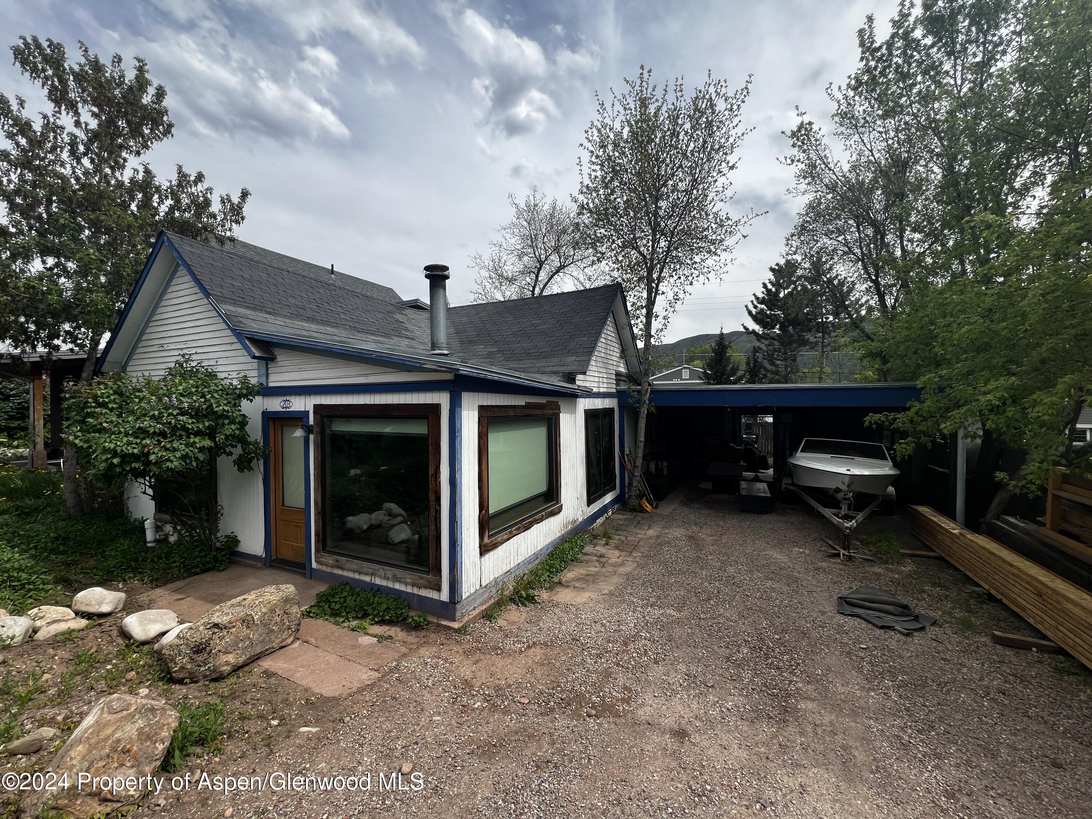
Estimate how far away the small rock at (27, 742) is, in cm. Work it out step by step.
Edges: (7, 754), (56, 730)
Actual size ≈ 38.6 cm
Size in the image = √((56 - 7)² + (754 - 730)²) = 55 px
Focal length ≈ 430 px
Depth = focal length · actual size / size in the image = 430 · 38.6 / 55 = 301.8 cm
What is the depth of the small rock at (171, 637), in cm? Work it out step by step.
Edges: (155, 651), (190, 622)
Actual size ≈ 43.5 cm
Size in the image = √((190 - 155)² + (651 - 622)²) = 45 px
Depth = focal length · actual size / size in the image = 430 · 43.5 / 45 = 415.7 cm
